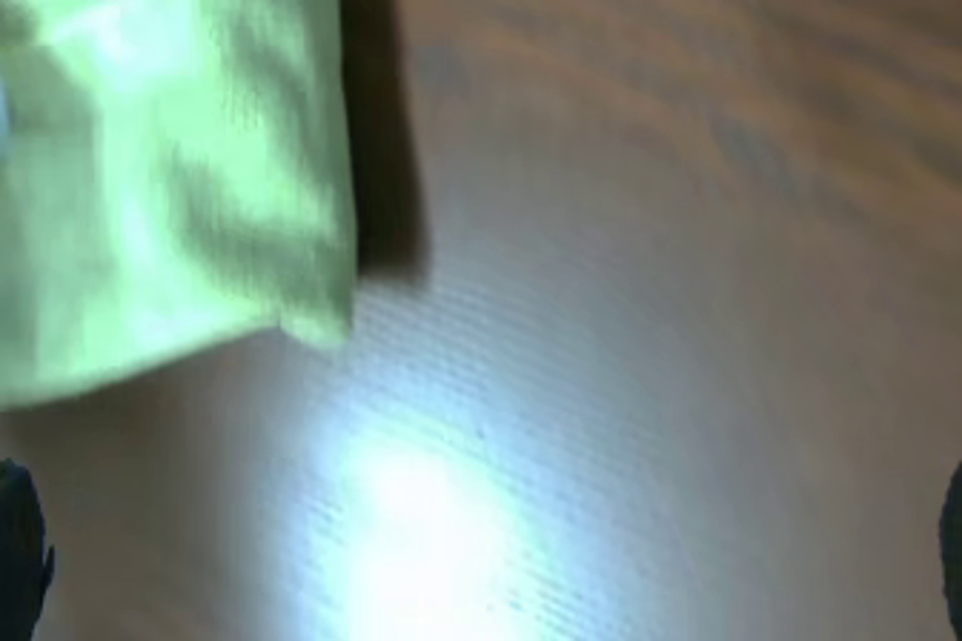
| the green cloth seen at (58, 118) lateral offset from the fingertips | 4 in left |
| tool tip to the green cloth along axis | 6 in |
